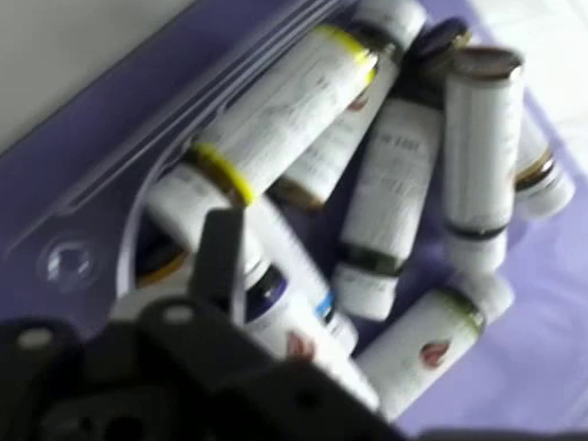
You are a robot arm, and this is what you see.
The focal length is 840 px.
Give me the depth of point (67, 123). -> Its depth is about 0.253 m.
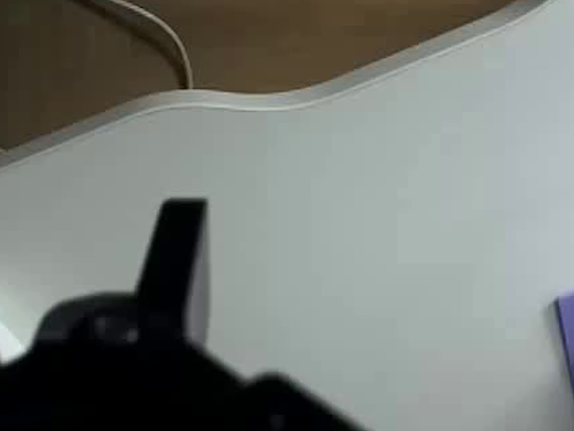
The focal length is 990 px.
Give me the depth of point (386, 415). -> Its depth is about 0.576 m.
